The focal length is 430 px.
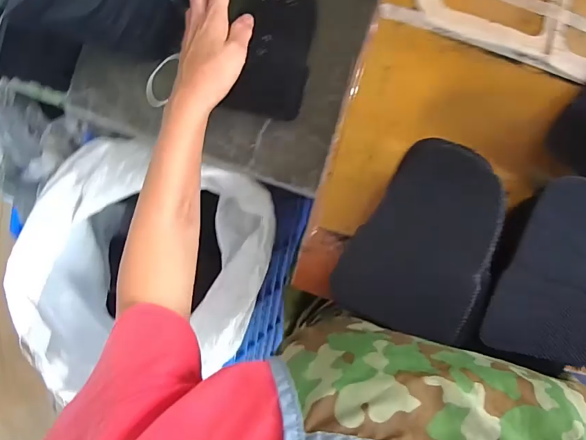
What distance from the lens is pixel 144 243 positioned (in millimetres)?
353

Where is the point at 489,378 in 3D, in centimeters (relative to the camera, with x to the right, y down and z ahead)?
(11.4, 10.0, 22.6)

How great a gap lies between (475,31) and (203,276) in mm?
494

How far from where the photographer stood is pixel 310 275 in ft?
1.344

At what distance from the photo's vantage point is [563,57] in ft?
1.033

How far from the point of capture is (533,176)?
1.114 ft

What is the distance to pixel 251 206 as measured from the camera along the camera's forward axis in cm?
52.8

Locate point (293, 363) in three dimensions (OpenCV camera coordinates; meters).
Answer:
(-0.002, 0.085, 0.242)

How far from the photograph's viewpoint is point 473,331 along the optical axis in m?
0.301

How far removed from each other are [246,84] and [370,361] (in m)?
0.318

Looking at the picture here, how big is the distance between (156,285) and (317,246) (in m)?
0.155

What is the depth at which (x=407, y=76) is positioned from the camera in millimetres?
363

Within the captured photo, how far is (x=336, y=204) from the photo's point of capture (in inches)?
15.59

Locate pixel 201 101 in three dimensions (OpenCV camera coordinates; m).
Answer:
(-0.082, -0.100, 0.354)

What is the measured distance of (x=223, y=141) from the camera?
17.99 inches
